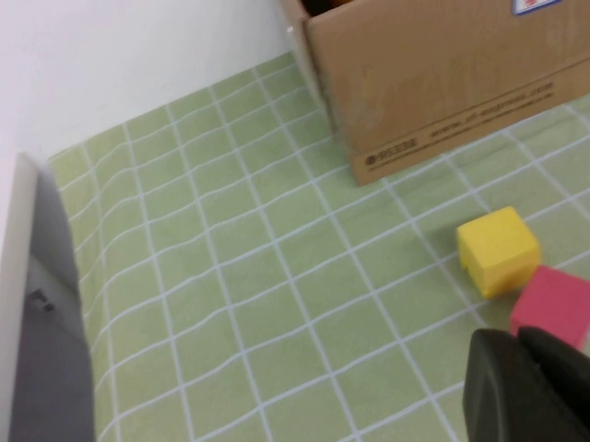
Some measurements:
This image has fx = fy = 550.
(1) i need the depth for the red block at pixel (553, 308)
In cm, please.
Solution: 30.2
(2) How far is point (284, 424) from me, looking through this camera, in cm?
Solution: 34.3
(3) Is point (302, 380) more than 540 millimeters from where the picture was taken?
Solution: no
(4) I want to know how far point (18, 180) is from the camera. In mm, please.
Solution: 564
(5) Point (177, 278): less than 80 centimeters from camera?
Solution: yes
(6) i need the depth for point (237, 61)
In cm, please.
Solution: 57.4
